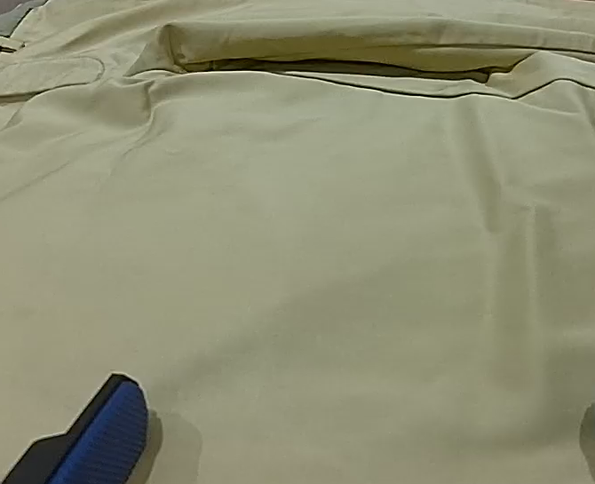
**Which of the two, pixel (x=263, y=366) or pixel (x=136, y=178), is further from the camera? Answer in a sentence.**
Of the two, pixel (x=263, y=366) and pixel (x=136, y=178), the farther is pixel (x=136, y=178).

**Tell me the distance between the camera and pixel (x=297, y=341). [cm] Tell me briefly.**
The picture puts pixel (x=297, y=341) at a depth of 13.3 centimetres.

**What's the depth of pixel (x=532, y=77) in this frame in cm? Tell me briefly.**
Pixel (x=532, y=77) appears at a camera distance of 23.9 centimetres.

**Need depth of pixel (x=551, y=16) from the camera. [cm] Answer in a sentence.**
Relative to the camera, pixel (x=551, y=16) sits at a depth of 27.1 centimetres.

**Work out how far pixel (x=263, y=366) is from pixel (x=551, y=16). [cm] Tell me briefly.**
The Euclidean distance from pixel (x=263, y=366) to pixel (x=551, y=16) measures 26.4 centimetres.

**Which is closer to the camera if you compare pixel (x=284, y=76) and pixel (x=384, y=120)? Answer in a sentence.**
Measured from the camera, the closer of pixel (x=284, y=76) and pixel (x=384, y=120) is pixel (x=384, y=120).

